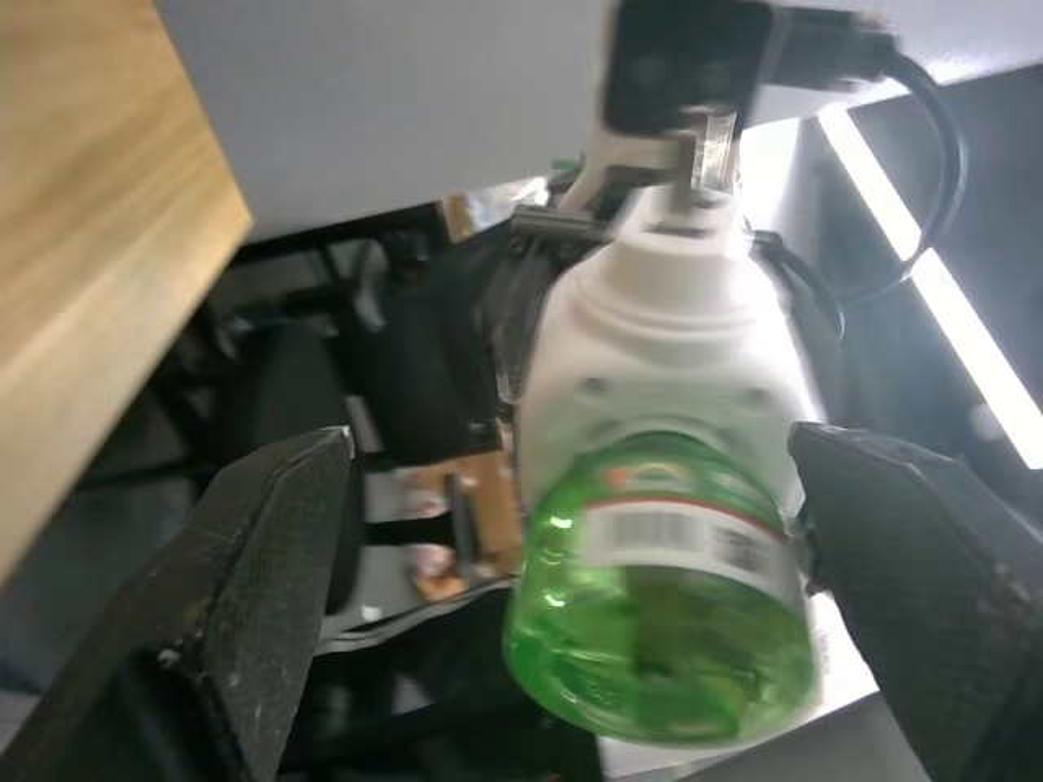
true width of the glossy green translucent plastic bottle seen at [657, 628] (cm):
4.1
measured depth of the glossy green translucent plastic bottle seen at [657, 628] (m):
0.090
